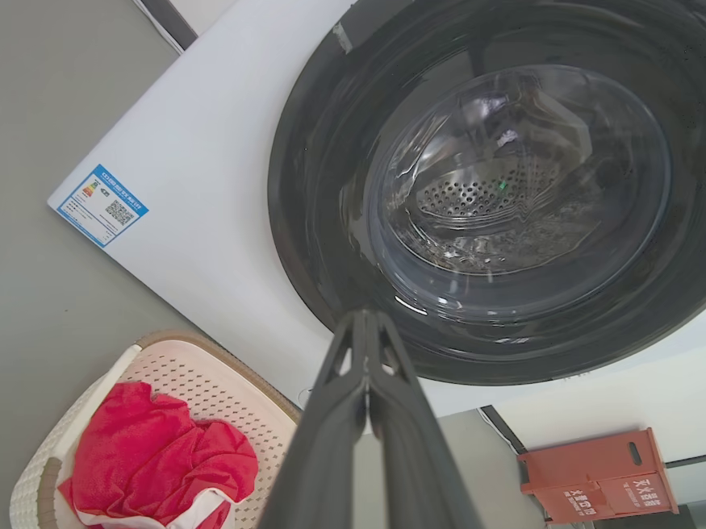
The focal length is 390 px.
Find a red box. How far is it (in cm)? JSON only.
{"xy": [596, 476], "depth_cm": 138.0}
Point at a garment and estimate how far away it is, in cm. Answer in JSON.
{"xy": [166, 467], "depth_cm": 43.7}
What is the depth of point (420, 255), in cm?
49.9
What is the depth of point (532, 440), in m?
1.538
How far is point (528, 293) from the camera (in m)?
0.511
